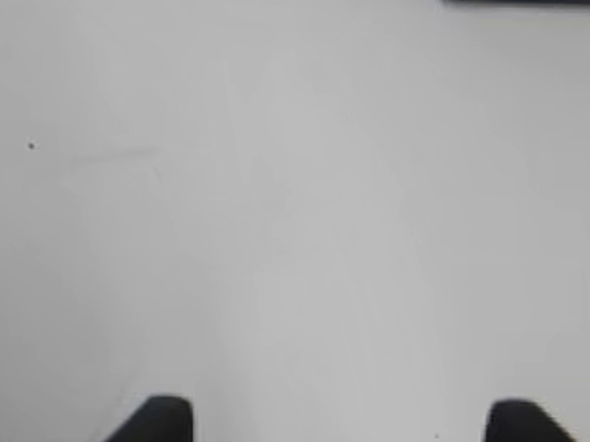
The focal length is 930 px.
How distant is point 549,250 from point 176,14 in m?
0.19

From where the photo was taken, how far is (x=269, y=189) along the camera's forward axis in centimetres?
36.9

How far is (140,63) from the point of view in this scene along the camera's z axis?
1.291ft

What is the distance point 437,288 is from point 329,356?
5.0cm

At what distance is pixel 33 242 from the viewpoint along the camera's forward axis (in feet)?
1.17

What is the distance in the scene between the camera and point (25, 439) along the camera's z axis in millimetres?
325

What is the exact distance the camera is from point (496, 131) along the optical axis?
15.13 inches

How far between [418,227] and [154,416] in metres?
0.27

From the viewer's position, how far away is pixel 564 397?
0.34m

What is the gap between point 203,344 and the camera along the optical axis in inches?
13.45

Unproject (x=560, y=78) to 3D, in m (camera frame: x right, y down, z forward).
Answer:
(0.114, -0.061, 0.396)

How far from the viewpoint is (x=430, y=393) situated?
336 millimetres

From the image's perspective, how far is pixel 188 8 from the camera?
1.333 ft

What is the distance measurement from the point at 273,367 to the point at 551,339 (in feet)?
0.34

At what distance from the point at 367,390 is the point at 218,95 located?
0.14 meters

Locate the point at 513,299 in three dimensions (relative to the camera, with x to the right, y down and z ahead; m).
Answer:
(0.084, 0.030, 0.352)

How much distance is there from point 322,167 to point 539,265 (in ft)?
0.31

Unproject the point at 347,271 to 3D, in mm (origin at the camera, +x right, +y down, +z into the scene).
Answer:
(20, 19, 356)
